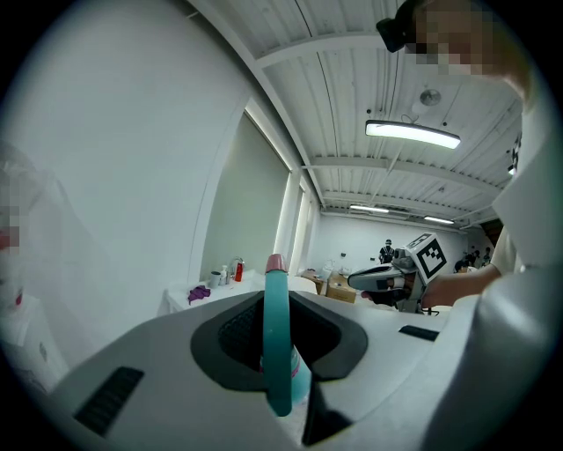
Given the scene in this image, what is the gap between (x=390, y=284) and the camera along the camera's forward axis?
0.203 m

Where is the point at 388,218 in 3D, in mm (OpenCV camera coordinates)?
(3912, -299, 4040)

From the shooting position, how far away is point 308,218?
3.446 m

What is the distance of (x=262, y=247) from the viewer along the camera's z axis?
1.906 metres

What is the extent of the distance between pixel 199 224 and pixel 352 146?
2.356 meters

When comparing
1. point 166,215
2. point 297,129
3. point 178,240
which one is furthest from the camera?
point 297,129

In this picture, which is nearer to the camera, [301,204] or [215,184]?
[215,184]

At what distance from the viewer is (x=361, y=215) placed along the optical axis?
4439 mm

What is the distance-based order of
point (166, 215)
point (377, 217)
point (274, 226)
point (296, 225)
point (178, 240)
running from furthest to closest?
point (377, 217) → point (296, 225) → point (274, 226) → point (178, 240) → point (166, 215)

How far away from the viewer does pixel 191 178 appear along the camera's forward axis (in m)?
0.705

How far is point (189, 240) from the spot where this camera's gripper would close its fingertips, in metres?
0.878

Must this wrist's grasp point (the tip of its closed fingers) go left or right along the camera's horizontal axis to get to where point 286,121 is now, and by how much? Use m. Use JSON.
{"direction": "right", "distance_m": 0.064}

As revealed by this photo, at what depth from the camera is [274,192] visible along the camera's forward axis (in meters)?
2.020

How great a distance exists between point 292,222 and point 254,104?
1877mm

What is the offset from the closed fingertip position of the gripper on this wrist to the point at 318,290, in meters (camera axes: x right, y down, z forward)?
(0.747, 1.208, 2.302)

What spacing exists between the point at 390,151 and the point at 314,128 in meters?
1.289

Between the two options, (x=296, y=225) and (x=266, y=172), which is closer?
(x=266, y=172)

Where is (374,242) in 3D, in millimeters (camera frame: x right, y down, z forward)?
(3510, 616, 4352)

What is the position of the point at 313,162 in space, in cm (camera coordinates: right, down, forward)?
(62.9, -121.3, 234.3)

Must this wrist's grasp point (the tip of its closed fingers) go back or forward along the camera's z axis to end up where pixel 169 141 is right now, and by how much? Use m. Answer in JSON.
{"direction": "forward", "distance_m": 0.413}

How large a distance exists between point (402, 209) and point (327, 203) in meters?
2.650

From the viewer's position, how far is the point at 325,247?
194.14 inches

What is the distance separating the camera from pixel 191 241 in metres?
0.768

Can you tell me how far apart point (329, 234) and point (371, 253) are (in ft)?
5.797

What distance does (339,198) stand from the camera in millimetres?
3694

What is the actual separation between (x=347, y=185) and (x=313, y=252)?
112.05 inches
